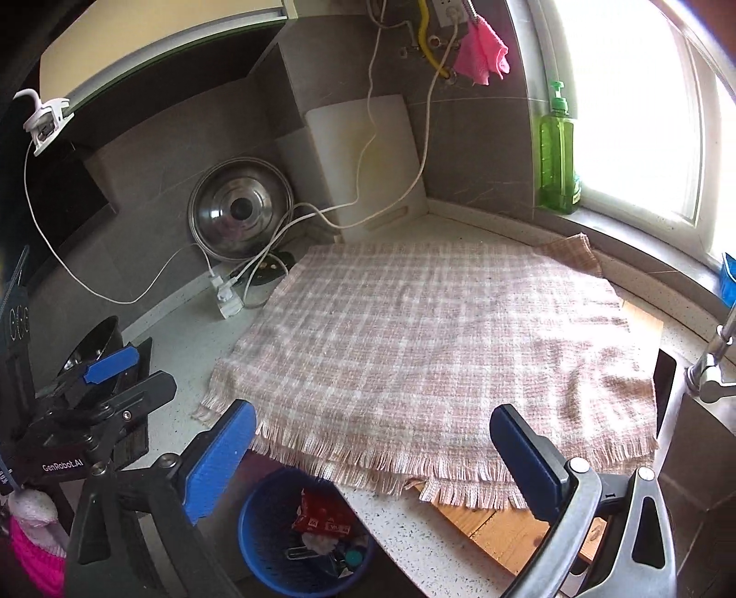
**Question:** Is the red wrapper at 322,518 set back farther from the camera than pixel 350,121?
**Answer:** No.

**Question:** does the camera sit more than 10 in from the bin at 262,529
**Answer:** Yes.

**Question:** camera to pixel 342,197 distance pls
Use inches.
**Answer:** ~24.0 in.

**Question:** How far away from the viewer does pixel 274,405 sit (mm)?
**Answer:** ~367 mm.

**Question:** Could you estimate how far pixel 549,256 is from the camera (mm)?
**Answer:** ~485 mm.

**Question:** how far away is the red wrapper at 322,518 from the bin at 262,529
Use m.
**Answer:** ~0.125 m.

